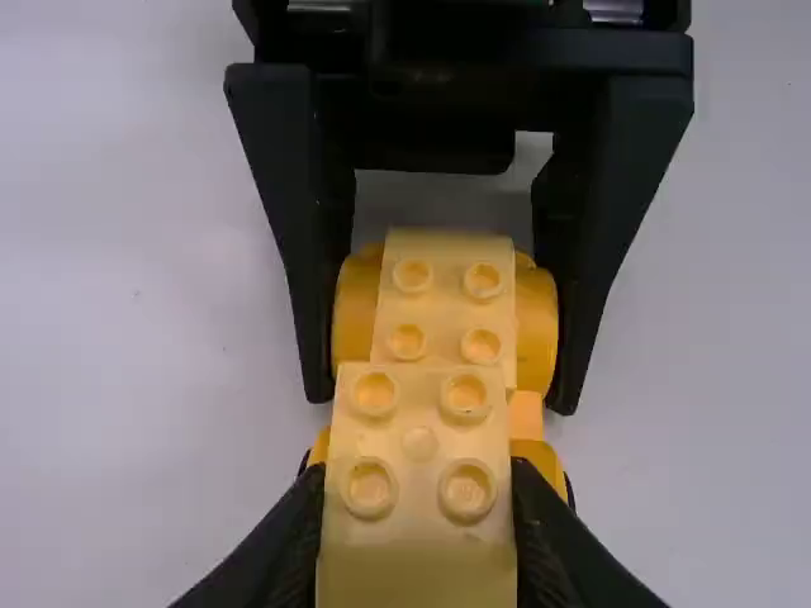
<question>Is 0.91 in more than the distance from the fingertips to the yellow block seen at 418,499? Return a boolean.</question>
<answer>true</answer>
